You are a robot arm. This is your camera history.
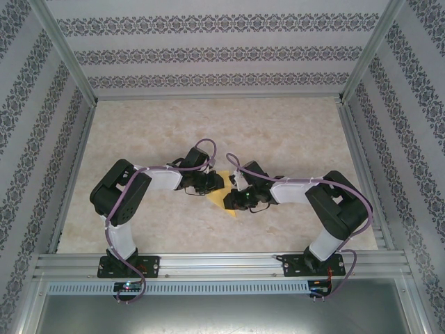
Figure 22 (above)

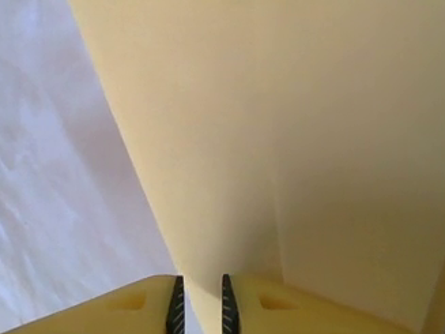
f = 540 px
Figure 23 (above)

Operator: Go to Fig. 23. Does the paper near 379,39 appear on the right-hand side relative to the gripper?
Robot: Yep.
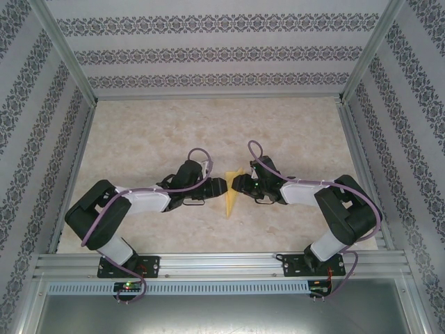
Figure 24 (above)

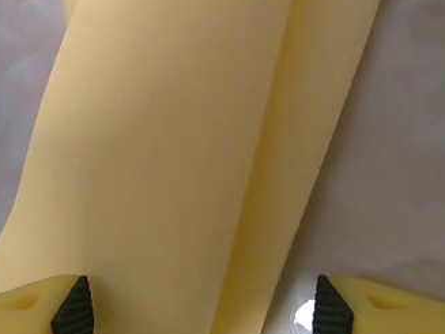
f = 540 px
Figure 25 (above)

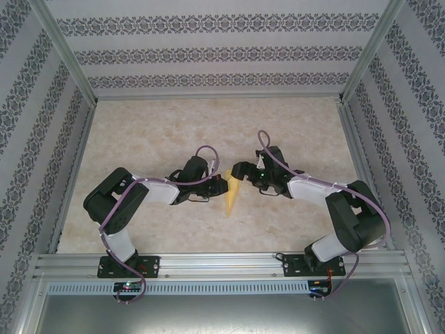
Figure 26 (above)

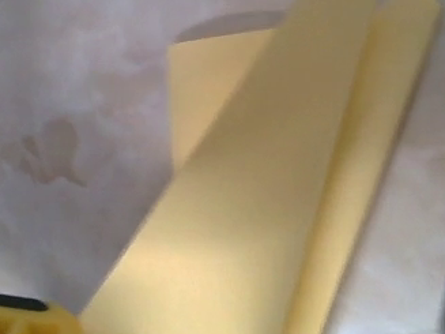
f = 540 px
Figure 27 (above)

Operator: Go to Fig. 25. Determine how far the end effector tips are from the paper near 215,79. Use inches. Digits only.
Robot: 1.5
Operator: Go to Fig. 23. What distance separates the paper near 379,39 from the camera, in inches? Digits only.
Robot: 2.8
